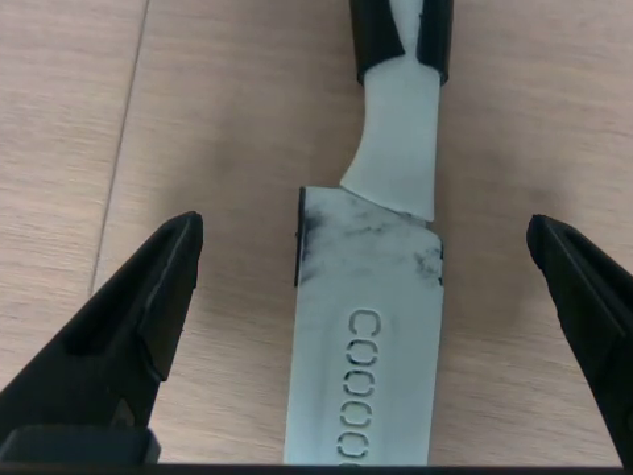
the blade located at (371, 329) distance to camera - 13.0 centimeters.
the surface at (588, 143) z-depth - 15.6 centimeters.
point-to-point distance the surface at (214, 292)–the blade located at (371, 329) - 6.0 centimeters.
closest between the surface at (214, 292) and the surface at (383, 351) - The surface at (383, 351).
the surface at (421, 393) depth value - 13.0 centimeters.
range to the surface at (73, 61) - 17.0 centimeters.
further back: the surface at (418, 346) or the surface at (256, 257) - The surface at (256, 257).
